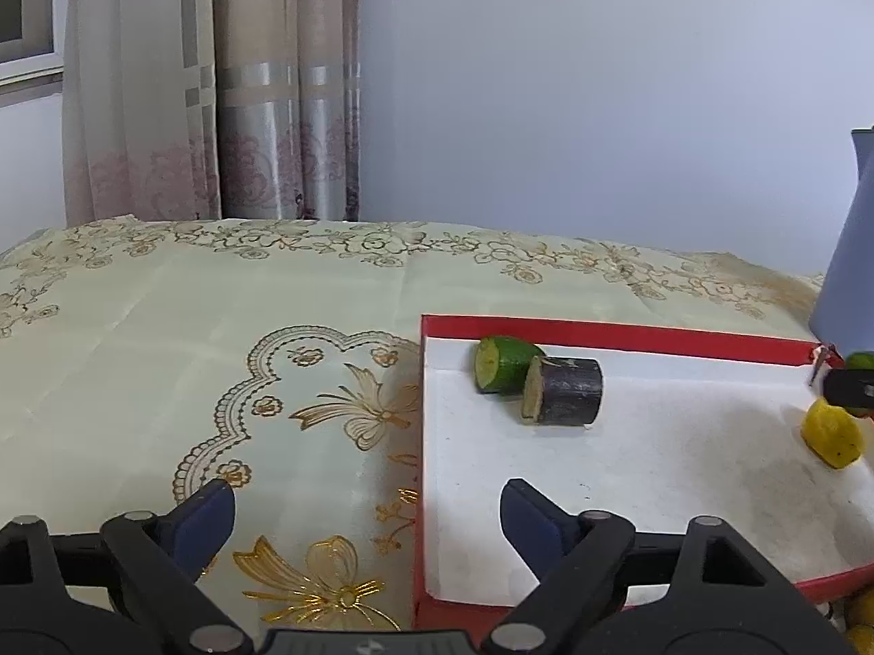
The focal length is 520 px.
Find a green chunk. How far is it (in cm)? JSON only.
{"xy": [500, 364], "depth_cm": 26.6}
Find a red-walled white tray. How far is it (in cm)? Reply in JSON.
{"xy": [695, 432], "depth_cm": 24.8}
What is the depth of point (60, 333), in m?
0.34
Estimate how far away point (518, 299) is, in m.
0.38
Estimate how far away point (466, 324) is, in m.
0.29
